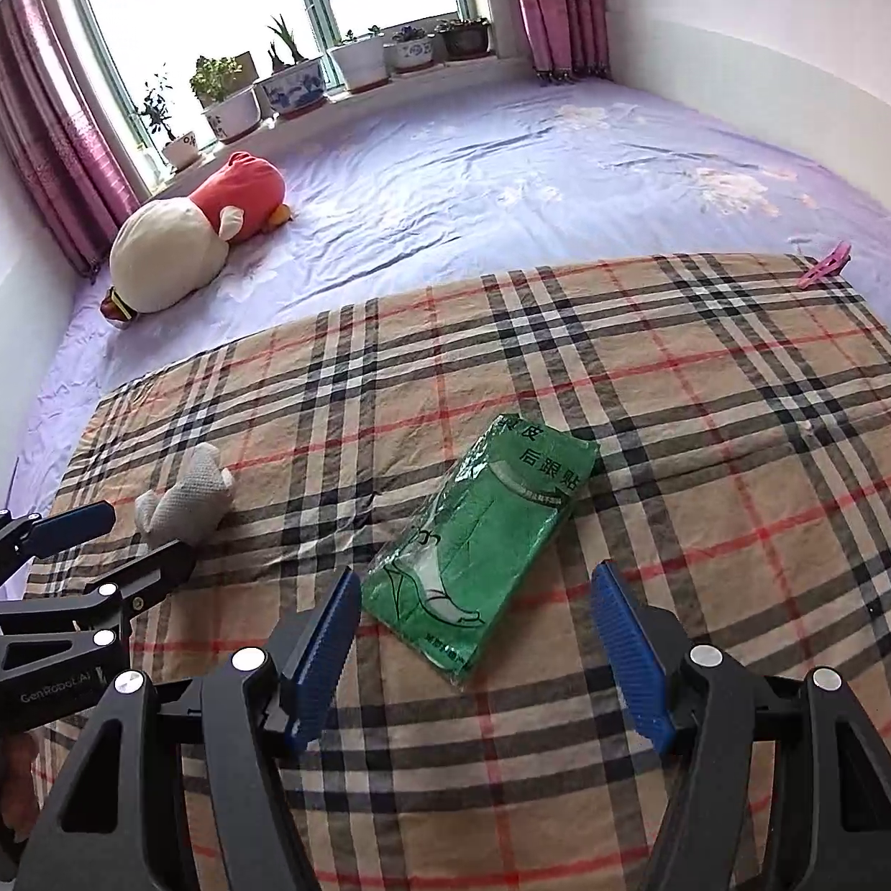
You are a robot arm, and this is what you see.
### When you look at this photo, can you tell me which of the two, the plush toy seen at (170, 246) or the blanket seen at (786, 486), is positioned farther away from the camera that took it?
the plush toy

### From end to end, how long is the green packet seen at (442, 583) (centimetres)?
My estimate is 8.6 cm.

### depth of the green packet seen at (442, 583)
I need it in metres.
It's roughly 0.133 m from the lens.

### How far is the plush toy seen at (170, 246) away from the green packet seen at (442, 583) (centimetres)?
Around 99.3 cm, point to point.

